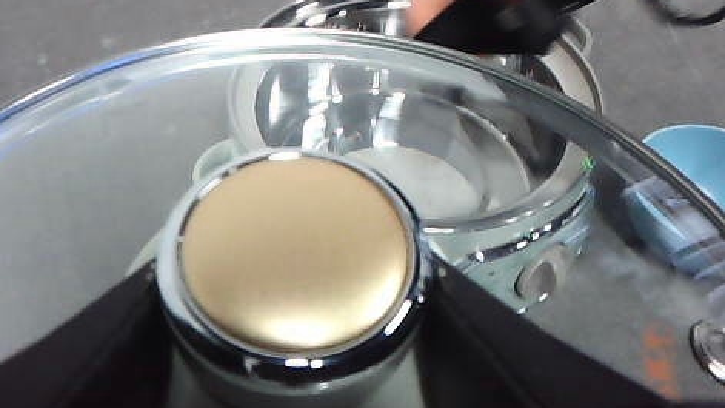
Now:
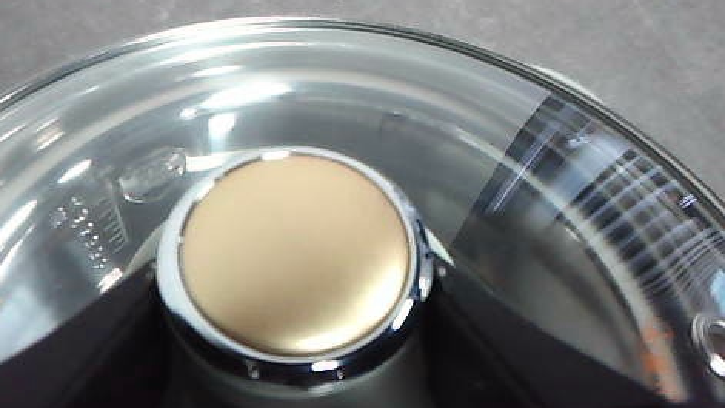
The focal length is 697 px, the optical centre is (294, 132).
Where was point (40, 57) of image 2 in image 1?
[275, 10]
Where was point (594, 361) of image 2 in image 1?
on the gripper
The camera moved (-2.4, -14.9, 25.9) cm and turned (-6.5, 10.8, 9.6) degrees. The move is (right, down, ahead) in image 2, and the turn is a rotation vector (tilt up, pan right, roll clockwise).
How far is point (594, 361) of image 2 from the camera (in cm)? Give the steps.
Same point in image 1: it moves with the camera, so can't triangulate
Estimated depth ~ 8.9 cm
